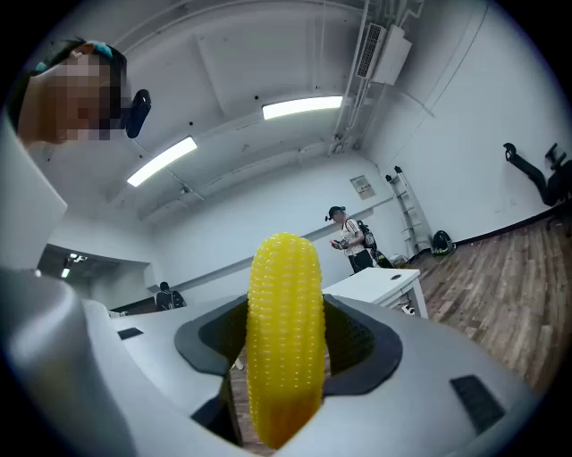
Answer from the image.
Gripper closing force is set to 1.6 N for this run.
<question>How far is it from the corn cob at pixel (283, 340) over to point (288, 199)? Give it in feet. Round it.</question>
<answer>My estimate is 9 ft.</answer>
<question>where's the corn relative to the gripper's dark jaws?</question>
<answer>Between the two jaws</answer>
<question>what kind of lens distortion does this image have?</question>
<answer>Fisheye, with dark rounded corners</answer>
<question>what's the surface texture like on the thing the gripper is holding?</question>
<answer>It's bumpy, with rows of small rounded kernels.</answer>
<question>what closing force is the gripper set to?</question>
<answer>The gripper closing force is set to 1.6 N.</answer>
